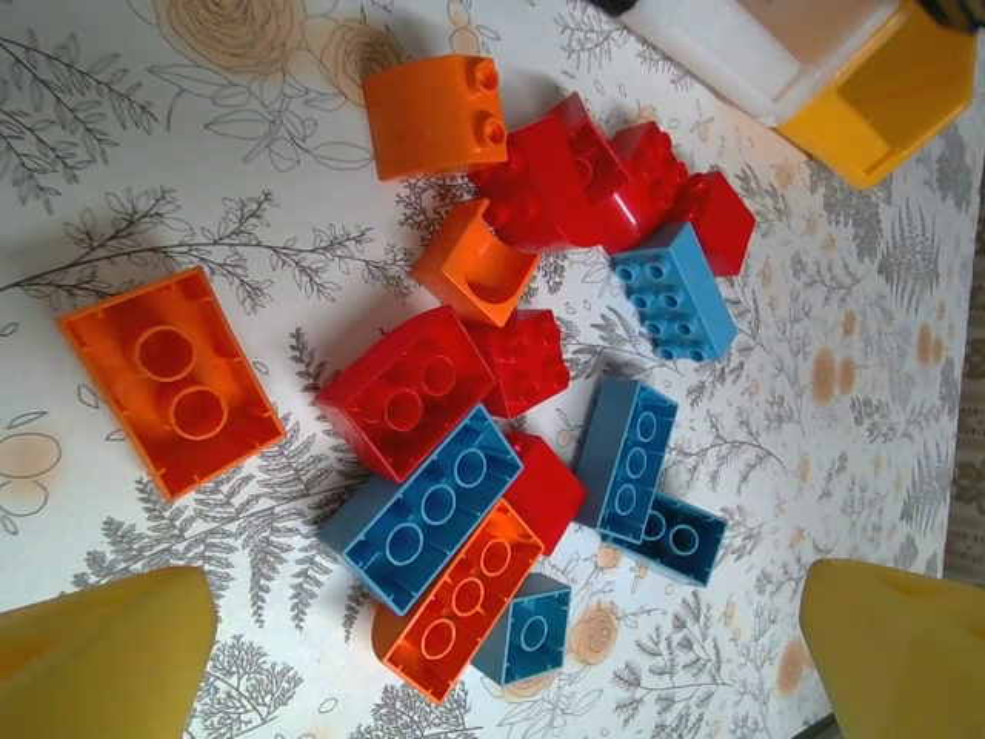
To pass between the blue brick near 668,277 and the orange brick near 159,347 without going around either, which side of the blue brick near 668,277 should the fingers skim past, left or right?
left
If an outpainting tool extended the scene outward past the blue brick near 668,277, away from the orange brick near 159,347, which border would grow, right or left?
right
